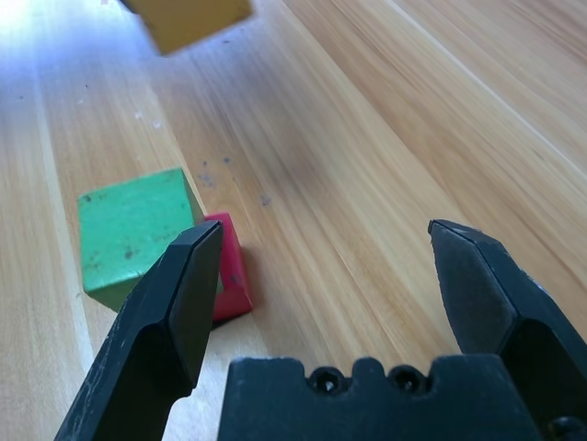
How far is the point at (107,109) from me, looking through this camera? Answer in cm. 27.4
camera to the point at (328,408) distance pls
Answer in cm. 5.6
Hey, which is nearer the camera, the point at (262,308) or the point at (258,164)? point at (262,308)
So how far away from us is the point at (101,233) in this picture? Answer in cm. 12.4
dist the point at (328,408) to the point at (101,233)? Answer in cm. 10.3
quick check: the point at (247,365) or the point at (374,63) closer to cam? point at (247,365)
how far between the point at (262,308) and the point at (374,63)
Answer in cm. 22.0
